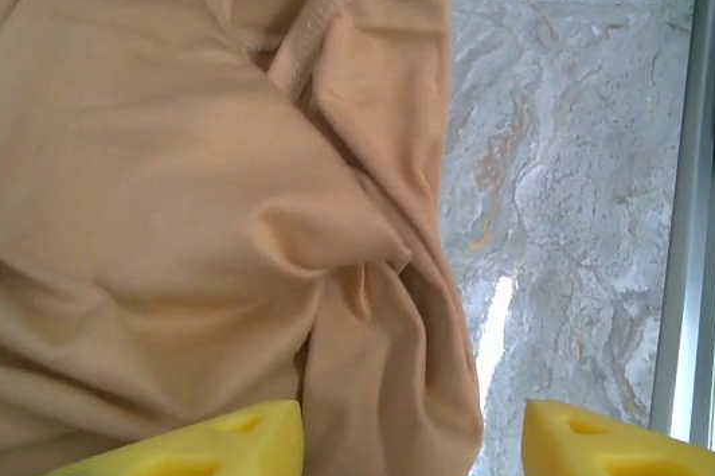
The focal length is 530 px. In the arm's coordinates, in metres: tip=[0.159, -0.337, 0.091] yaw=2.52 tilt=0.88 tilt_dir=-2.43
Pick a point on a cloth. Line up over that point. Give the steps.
Cloth: pixel (207, 89)
Going straight down, the gripper lands at: (344, 441)
Error right in the picture ~ -0.049 m
Error up in the picture ~ 0.087 m
Picture right, in the arm's axes = (cos(yaw), sin(yaw)) = (cos(2.52), sin(2.52)) = (-0.813, 0.582)
Picture up, in the arm's axes = (-sin(yaw), cos(yaw)) = (-0.582, -0.813)
Move = error right * picture right + error up * picture up = -0.049 * (-0.813, 0.582) + 0.087 * (-0.582, -0.813) = (-0.011, -0.099) m
Target = tip + move = (0.159, -0.337) + (-0.011, -0.099) = (0.148, -0.436) m
Length of the move = sqrt((-0.011)**2 + (-0.099)**2) = 0.100 m
Lined up before the move (within 0.02 m)? 0.100 >= 0.02, so no
